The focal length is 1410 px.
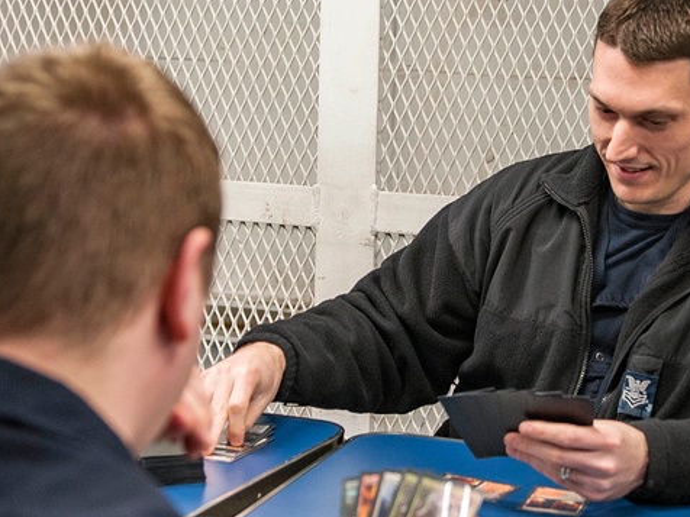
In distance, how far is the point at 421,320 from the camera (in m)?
2.85

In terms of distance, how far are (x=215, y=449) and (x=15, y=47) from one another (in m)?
1.78

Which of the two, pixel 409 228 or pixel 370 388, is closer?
pixel 370 388

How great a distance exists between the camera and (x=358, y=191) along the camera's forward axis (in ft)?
11.3

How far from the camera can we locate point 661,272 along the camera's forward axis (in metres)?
2.54

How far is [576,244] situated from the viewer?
2692 mm

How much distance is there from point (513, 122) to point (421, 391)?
828mm

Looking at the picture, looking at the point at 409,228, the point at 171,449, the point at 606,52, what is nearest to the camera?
the point at 171,449

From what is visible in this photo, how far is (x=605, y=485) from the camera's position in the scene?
81.0 inches

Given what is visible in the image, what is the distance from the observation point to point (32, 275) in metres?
0.97

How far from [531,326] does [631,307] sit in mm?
211

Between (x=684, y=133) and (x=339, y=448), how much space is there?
843 millimetres

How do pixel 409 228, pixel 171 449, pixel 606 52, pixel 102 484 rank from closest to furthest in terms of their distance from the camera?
1. pixel 102 484
2. pixel 171 449
3. pixel 606 52
4. pixel 409 228

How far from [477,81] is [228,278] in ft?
2.71

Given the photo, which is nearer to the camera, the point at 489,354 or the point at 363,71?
the point at 489,354

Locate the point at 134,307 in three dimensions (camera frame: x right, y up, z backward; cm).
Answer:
(-15, -4, -101)

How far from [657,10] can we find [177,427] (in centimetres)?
152

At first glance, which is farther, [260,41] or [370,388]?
[260,41]

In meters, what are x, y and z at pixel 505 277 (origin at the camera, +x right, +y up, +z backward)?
(0.31, -0.04, -2.73)

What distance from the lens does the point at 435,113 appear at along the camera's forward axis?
136 inches

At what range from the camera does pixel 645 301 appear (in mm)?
2540

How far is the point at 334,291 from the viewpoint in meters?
3.50

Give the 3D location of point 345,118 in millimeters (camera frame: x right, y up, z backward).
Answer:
(1, 340, -3453)
